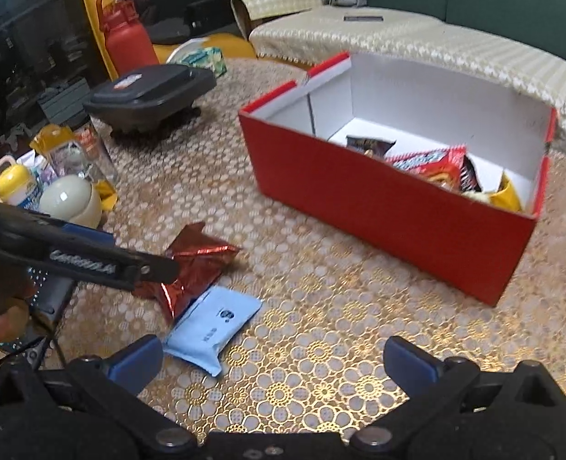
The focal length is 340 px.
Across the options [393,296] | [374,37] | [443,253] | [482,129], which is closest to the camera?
[443,253]

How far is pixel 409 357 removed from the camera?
10.3 cm

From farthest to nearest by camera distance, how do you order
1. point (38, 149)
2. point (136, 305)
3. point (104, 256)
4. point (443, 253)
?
point (38, 149)
point (136, 305)
point (443, 253)
point (104, 256)

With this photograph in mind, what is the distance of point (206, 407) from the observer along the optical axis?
23.1 centimetres

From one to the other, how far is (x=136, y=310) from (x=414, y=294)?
25.9 cm

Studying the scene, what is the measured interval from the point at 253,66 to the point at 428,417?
0.82 meters

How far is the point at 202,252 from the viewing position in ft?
0.95

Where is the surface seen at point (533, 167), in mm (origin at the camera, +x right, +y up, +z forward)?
(295, 81, 320)

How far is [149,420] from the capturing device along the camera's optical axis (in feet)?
0.19

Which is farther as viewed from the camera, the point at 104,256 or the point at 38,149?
the point at 38,149

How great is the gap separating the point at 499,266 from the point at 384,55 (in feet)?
0.98

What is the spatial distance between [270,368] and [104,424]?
0.687 feet

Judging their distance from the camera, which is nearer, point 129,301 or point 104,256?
point 104,256

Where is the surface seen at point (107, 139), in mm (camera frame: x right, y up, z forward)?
(-356, 193, 620)

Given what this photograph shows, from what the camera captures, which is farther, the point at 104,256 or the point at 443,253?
the point at 443,253

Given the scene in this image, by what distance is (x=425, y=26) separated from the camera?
43.44 inches

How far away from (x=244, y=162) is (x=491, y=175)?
0.32 metres

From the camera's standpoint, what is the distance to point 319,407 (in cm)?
21.9

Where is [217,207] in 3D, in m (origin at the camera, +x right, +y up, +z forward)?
(-0.076, 0.026, 0.394)

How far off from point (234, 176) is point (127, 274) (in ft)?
0.86

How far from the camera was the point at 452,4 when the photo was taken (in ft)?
3.66

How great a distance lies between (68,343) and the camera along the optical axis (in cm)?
29.1

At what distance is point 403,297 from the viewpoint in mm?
270
